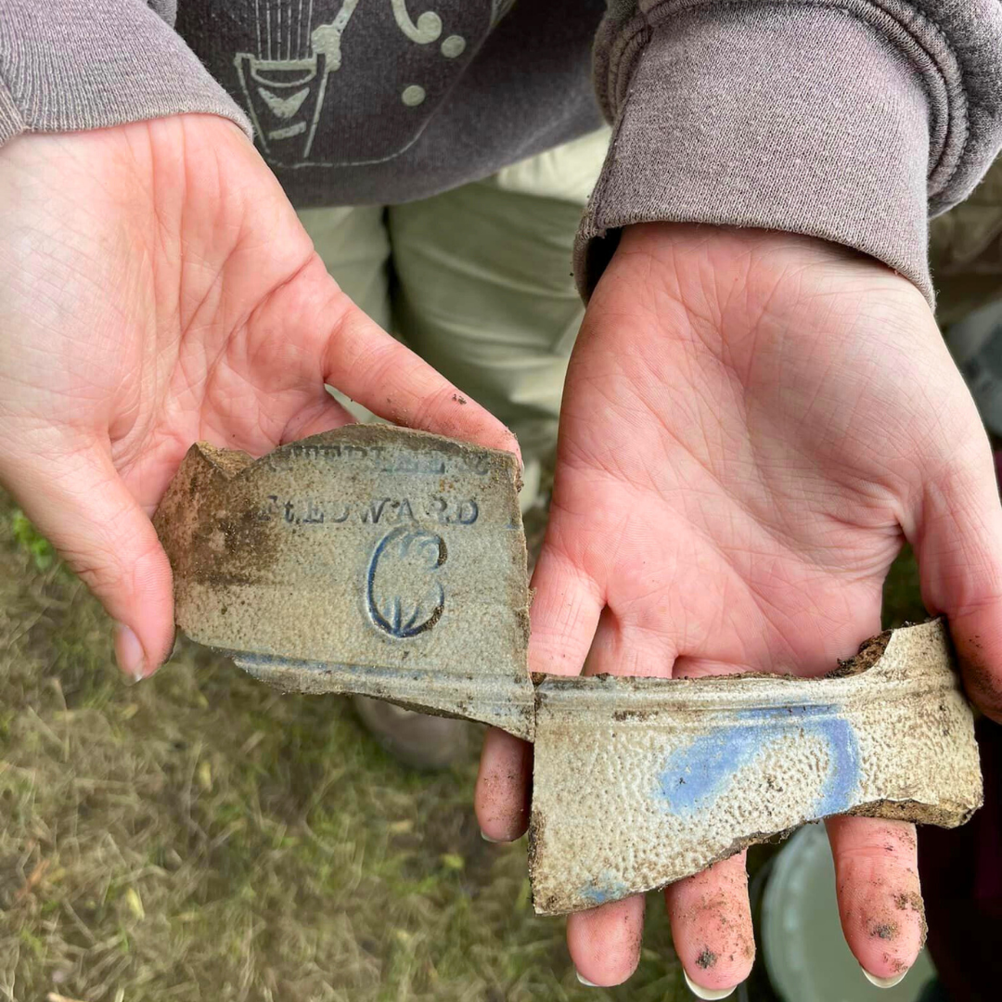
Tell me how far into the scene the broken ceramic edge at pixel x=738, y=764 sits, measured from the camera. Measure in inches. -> about 14.6 in
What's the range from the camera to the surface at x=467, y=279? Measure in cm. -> about 54.2 cm
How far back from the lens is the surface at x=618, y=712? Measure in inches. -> about 14.7 in
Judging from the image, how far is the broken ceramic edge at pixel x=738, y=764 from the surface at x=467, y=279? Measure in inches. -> about 9.5 in
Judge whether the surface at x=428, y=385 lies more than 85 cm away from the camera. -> no
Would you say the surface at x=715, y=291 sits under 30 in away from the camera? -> yes
